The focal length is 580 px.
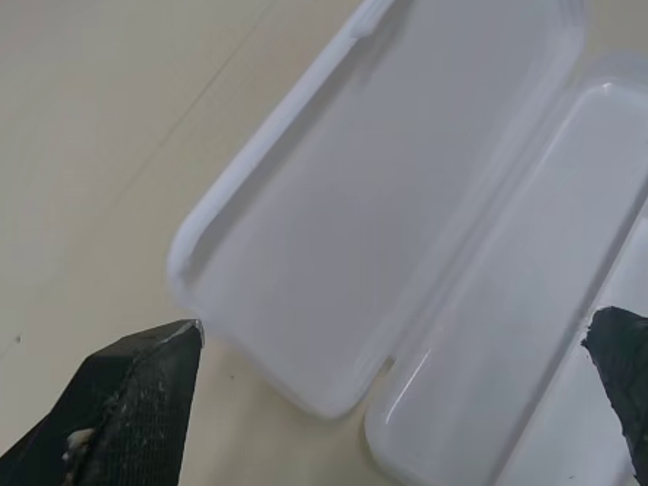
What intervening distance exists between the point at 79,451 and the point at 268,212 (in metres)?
0.096

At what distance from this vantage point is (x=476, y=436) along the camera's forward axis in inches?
7.30

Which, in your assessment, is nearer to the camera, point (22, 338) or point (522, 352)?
point (522, 352)

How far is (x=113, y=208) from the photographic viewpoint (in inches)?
11.18

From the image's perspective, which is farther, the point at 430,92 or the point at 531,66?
the point at 531,66

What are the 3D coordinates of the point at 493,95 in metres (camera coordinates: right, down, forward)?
(0.063, -0.054, 0.215)

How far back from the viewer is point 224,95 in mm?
306

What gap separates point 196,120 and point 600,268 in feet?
0.670

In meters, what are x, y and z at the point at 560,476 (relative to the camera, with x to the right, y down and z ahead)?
(0.075, 0.074, 0.173)

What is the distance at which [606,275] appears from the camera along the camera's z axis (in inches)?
7.89

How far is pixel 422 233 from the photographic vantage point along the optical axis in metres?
0.204

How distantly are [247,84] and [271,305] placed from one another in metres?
0.179

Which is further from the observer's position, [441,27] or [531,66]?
[531,66]

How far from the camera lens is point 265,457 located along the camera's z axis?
0.198m

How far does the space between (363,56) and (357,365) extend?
0.098 m

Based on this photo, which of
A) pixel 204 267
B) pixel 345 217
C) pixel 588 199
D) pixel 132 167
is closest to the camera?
pixel 204 267

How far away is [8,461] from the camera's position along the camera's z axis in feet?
0.204

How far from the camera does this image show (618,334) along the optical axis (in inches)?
3.54

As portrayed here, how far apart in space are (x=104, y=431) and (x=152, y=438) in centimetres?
1.4

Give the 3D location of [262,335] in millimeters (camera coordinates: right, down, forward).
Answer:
(-17, 26, 160)

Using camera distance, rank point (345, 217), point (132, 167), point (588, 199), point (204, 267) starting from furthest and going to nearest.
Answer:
point (132, 167)
point (588, 199)
point (345, 217)
point (204, 267)

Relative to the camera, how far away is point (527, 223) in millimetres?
219

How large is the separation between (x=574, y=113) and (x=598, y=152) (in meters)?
0.023
